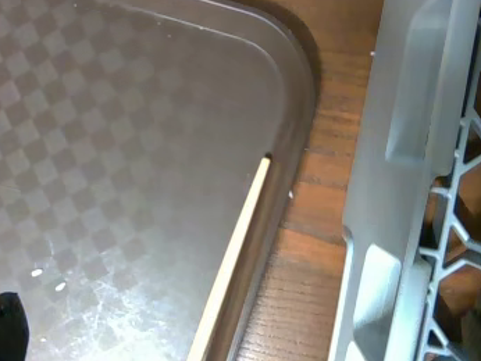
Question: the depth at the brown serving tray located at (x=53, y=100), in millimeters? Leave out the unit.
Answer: 252

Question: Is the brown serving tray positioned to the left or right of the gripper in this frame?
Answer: left

